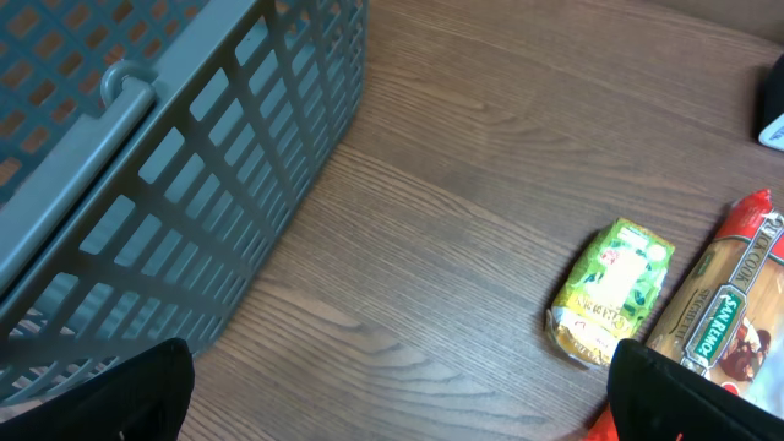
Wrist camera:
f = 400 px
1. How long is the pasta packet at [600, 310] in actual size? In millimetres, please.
136 millimetres.
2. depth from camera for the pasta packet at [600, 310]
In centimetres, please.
34.5 centimetres.
